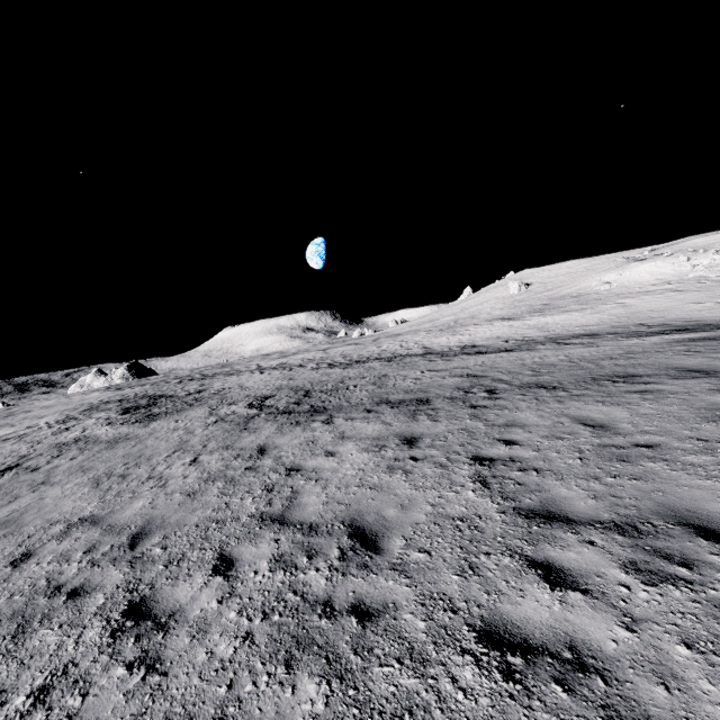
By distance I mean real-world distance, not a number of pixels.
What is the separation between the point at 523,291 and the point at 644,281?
24260 millimetres

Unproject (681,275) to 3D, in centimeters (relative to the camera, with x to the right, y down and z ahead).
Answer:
(3318, -877, 3719)

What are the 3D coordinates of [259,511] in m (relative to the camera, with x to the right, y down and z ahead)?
(-1.79, 2.69, 6.41)

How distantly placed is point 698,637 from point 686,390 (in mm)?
8439

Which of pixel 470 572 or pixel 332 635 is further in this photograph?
pixel 470 572

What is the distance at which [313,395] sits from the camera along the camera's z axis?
1844cm

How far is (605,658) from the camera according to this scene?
2814mm

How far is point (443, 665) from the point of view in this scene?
298 centimetres

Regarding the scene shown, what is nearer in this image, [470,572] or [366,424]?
[470,572]

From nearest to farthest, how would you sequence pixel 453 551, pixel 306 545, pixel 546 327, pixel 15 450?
pixel 453 551 → pixel 306 545 → pixel 15 450 → pixel 546 327

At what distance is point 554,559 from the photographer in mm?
3982

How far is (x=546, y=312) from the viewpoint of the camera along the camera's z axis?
40.2 meters

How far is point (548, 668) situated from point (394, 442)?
242 inches

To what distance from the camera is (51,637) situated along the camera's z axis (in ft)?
13.5

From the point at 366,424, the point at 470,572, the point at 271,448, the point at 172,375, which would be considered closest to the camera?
the point at 470,572

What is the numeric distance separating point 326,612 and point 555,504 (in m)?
3.40

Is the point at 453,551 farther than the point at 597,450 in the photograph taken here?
No

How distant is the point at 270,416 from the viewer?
14.8 metres

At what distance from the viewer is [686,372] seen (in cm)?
1073

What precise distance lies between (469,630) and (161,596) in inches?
147

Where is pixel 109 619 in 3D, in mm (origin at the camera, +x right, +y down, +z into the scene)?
(-2961, 3067, 4258)

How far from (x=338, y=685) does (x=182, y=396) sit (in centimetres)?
2987

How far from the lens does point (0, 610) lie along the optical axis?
15.7 feet
